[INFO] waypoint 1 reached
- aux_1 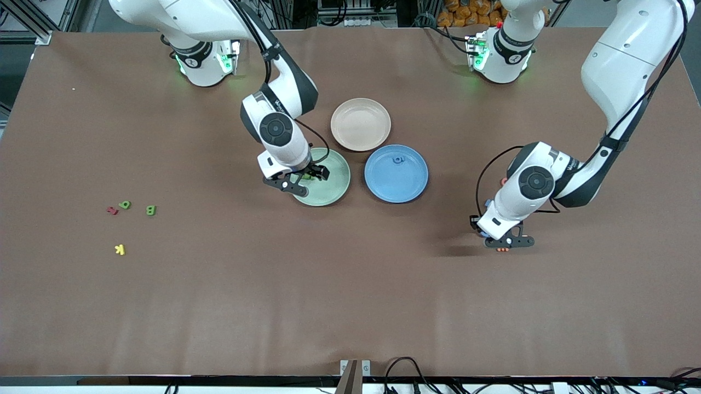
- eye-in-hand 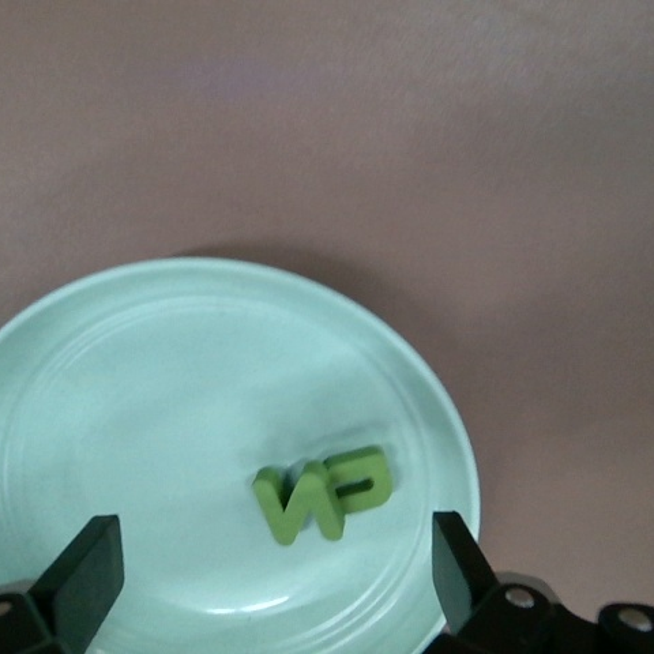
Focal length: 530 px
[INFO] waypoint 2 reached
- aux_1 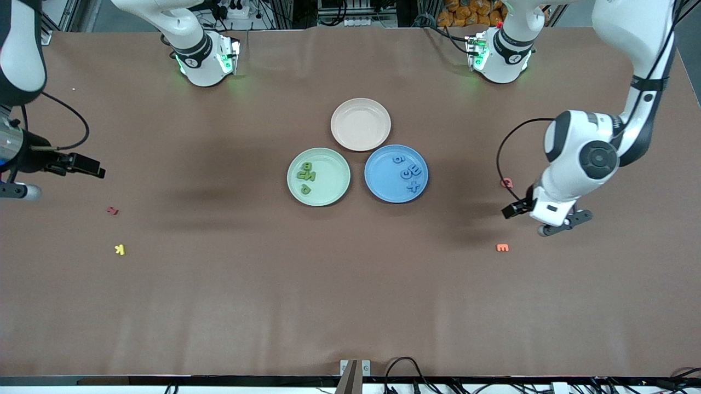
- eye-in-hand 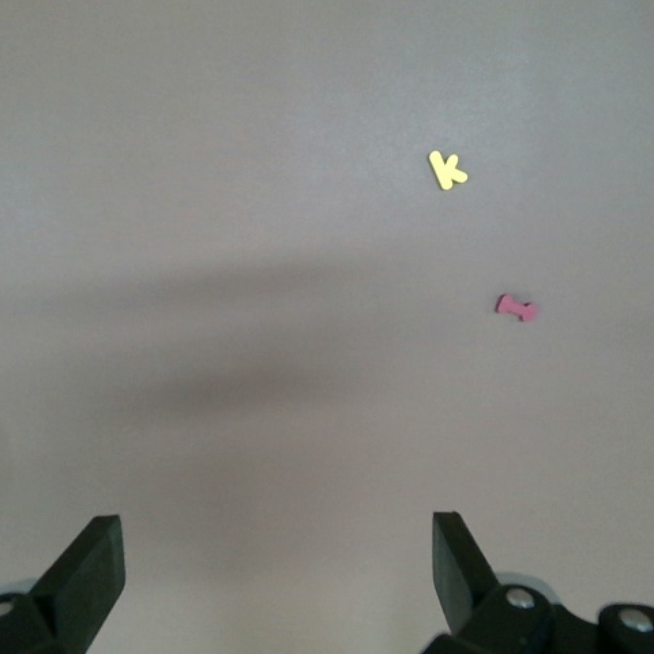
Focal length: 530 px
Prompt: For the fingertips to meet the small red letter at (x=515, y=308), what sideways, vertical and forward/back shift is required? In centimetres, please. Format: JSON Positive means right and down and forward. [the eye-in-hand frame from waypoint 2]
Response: {"right_cm": 19.2, "down_cm": -4.3, "forward_cm": 30.4}

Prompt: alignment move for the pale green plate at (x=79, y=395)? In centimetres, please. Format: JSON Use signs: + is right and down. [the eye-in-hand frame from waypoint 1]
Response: {"right_cm": -7.7, "down_cm": -3.0}

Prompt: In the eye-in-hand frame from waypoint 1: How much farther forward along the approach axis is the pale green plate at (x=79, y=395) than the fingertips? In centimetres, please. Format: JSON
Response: {"result_cm": 4.0}

